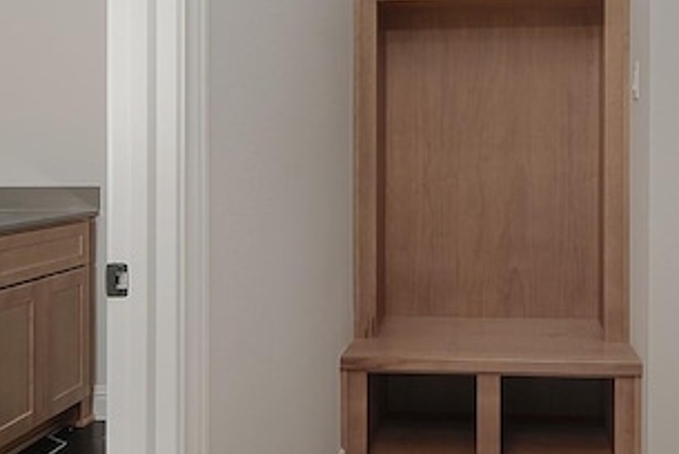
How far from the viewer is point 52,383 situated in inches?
140

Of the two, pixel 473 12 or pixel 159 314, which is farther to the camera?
pixel 473 12

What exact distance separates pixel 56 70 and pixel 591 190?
2174 millimetres

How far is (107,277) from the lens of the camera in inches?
57.8

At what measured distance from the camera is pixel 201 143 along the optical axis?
5.11ft

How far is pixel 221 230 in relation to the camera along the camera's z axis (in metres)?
1.70

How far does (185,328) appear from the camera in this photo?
4.96 feet

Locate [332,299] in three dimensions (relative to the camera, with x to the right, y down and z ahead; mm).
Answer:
(-21, 220, 2894)

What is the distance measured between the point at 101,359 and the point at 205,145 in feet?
8.40

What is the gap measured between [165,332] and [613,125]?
214 cm

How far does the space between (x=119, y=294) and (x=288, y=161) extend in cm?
85

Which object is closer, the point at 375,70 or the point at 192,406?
the point at 192,406

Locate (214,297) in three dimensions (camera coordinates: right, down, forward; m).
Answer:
(-0.22, 0.12, 1.67)

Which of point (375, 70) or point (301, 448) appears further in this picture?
point (375, 70)

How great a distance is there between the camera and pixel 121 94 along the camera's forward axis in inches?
57.2

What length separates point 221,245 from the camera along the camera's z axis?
67.2 inches

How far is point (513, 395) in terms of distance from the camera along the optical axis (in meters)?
3.71

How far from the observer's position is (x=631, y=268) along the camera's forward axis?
123 inches

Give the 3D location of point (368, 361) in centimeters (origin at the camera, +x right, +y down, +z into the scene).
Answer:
(9, 43, 305)

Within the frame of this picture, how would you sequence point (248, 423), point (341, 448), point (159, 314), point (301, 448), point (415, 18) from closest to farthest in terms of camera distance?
point (159, 314) → point (248, 423) → point (301, 448) → point (341, 448) → point (415, 18)

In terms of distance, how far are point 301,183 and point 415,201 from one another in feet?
4.53

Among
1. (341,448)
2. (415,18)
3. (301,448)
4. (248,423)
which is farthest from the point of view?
(415,18)

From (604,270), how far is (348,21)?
4.08 feet
